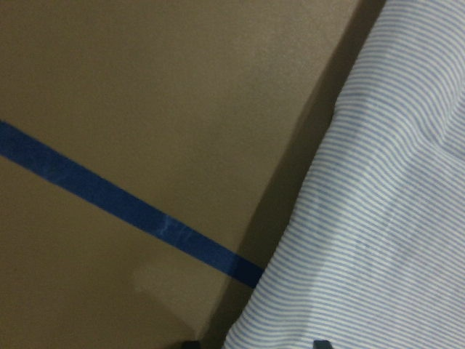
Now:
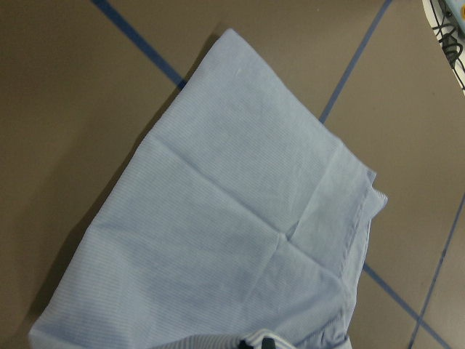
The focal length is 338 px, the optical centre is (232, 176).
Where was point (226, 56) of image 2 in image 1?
out of view
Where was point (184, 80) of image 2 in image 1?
out of view
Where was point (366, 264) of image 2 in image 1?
out of view
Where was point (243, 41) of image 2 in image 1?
out of view
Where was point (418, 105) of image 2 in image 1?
out of view
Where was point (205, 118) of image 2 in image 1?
out of view
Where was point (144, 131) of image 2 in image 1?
out of view
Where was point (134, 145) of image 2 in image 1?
out of view
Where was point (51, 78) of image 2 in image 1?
out of view
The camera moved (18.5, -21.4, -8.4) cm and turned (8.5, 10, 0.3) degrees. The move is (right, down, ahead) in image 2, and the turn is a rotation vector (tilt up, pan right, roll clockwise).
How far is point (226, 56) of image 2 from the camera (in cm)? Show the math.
Same point in image 1: out of view, so can't triangulate
Estimated depth ≈ 34.2 cm
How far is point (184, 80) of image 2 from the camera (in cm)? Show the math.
Same point in image 1: out of view, so can't triangulate
Estimated depth ≈ 31.8 cm
